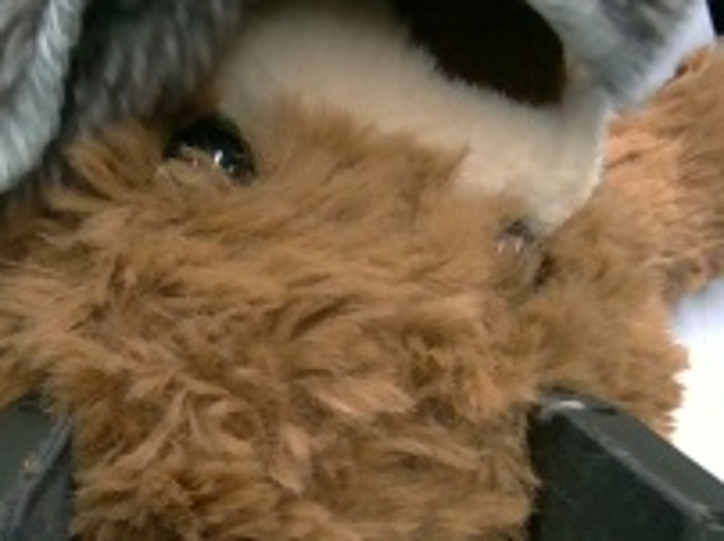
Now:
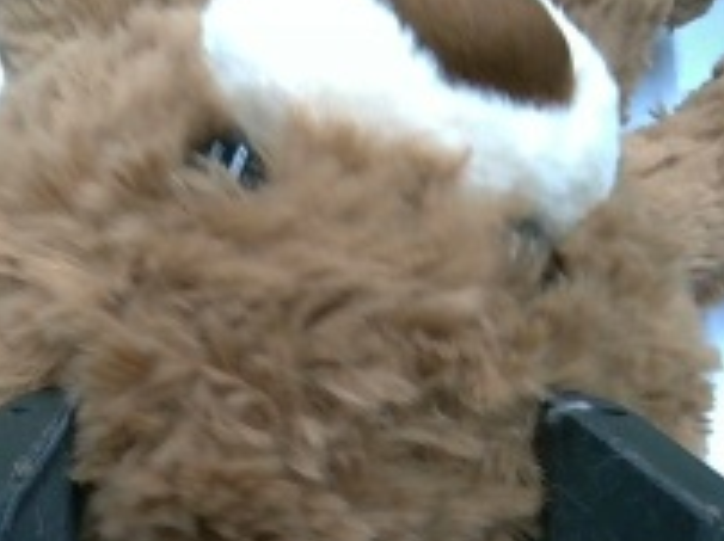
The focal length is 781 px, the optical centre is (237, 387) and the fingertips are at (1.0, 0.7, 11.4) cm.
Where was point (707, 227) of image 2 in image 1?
[665, 224]
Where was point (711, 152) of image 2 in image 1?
[672, 149]
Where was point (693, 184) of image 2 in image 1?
[653, 180]
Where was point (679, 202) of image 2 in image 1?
[638, 198]
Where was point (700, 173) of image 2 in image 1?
[660, 170]
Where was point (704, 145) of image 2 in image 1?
[665, 142]
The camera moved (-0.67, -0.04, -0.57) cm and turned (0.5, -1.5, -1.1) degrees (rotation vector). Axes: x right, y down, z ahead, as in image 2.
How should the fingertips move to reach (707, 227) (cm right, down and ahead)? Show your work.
In image 1: (665, 224)
Lens distortion: too large to triangulate
Depth by eye ≈ 17.2 cm
Right of the camera ≈ 10.5 cm
Down from the camera ≈ -3.6 cm
Offset = (right, down, depth) - fingertips = (10.5, -3.6, 17.2) - (1.0, 0.7, 11.4) = (9.5, -4.3, 5.8) cm
If I closed now, would that point be between the fingertips? no
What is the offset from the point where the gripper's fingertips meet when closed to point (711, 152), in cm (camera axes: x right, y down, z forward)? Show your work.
In image 1: (672, 149)
Lens distortion: too large to triangulate
Depth by eye ≈ 17.5 cm
Right of the camera = (x - centre x) * depth / focal length = (711 - 237) * 17.5 / 781 = 10.6 cm
Down from the camera = (y - centre y) * depth / focal length = (152 - 387) * 17.5 / 781 = -5.3 cm
Offset = (right, down, depth) - fingertips = (10.6, -5.3, 17.5) - (1.0, 0.7, 11.4) = (9.6, -6.0, 6.1) cm
If I closed now, would that point be between the fingertips? no
